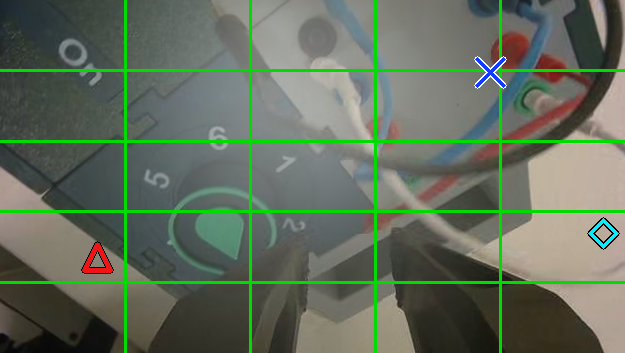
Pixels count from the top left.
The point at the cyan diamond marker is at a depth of three hundred nine millimetres.
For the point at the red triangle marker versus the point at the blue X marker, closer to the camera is the point at the blue X marker.
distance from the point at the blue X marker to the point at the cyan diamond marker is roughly two hundred forty-nine millimetres
